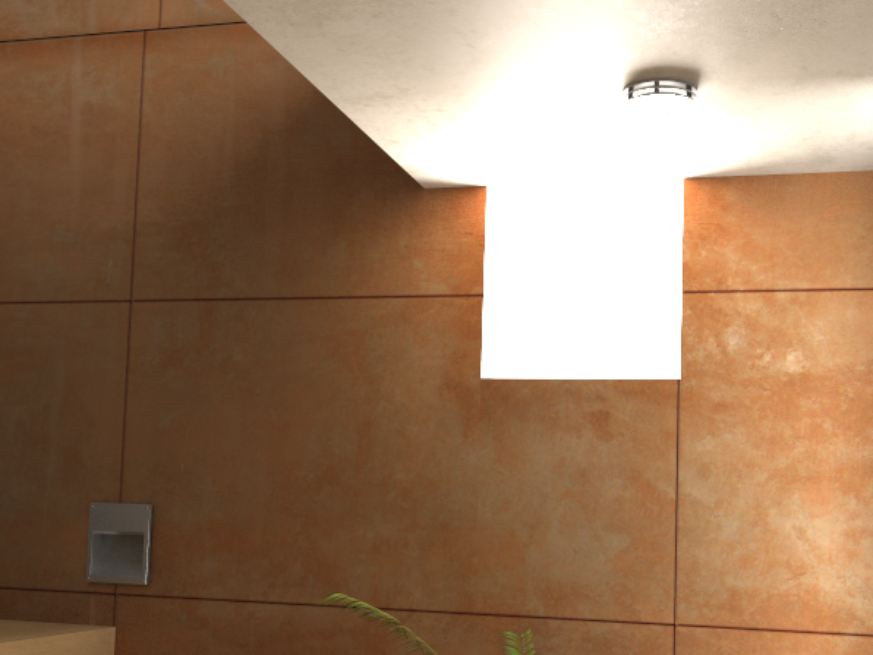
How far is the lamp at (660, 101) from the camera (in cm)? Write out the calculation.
Endpoints: (625, 97), (696, 97)
Physical span: about 16.9 cm
Span in pixels = 696 - 625 = 71 px
Focal length: about 1300 px
Distance from the camera = focal length * physical span / span in pixels = 1300 * 16.9 / 71 = 309.4 cm
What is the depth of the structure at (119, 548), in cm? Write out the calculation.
Endpoints: (119, 503), (119, 584)
Physical span: about 26.8 cm
Span in pixels = 584 - 503 = 81 px
Distance from the camera = focal length * physical span / span in pixels = 1300 * 26.8 / 81 = 430.1 cm
